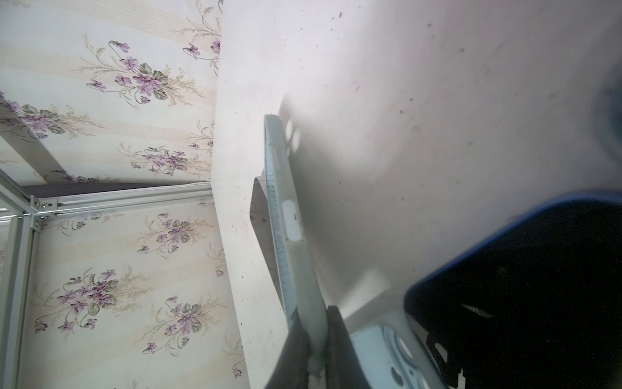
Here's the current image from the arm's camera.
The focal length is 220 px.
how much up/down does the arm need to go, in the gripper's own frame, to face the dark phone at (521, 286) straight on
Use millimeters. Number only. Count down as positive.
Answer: -42
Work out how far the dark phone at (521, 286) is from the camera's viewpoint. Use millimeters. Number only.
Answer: 56
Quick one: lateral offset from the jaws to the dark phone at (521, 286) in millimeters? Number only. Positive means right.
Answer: 54
